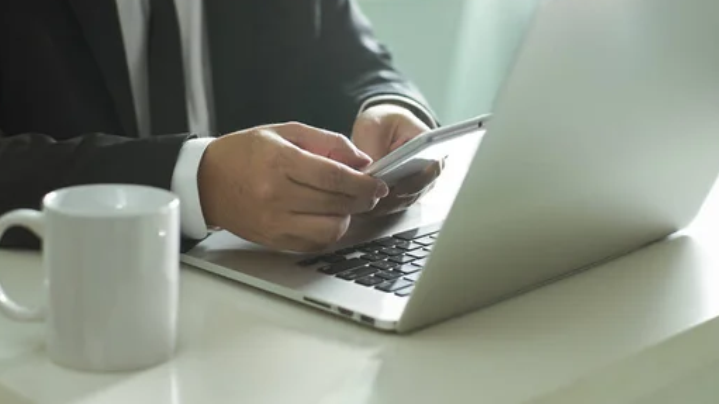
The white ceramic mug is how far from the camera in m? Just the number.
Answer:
1.11
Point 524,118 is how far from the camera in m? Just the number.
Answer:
1.13
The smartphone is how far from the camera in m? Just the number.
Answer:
1.29
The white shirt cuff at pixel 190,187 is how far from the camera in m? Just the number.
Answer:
1.35
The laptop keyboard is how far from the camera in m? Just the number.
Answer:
1.32
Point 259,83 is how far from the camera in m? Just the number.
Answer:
1.89
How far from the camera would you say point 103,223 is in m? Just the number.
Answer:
1.10
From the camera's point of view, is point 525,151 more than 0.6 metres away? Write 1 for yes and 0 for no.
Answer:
1
